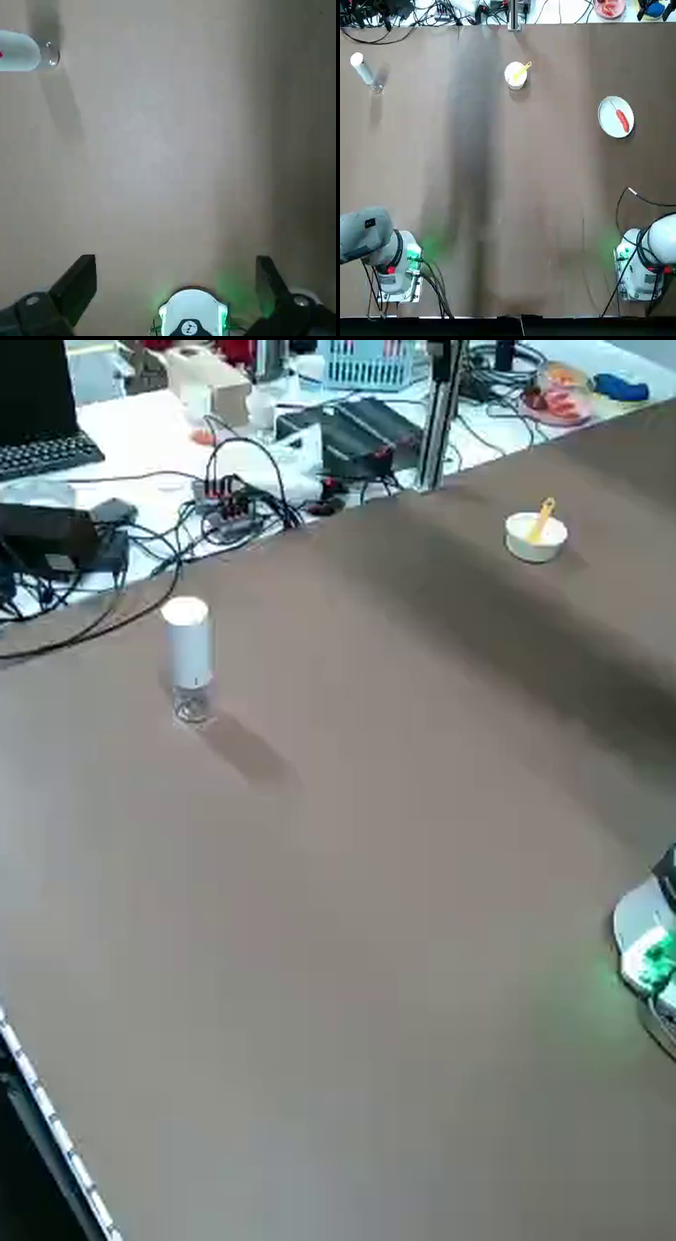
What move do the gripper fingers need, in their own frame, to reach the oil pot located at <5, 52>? Travel 27 centimetres left, 19 centimetres up and 26 centimetres forward.
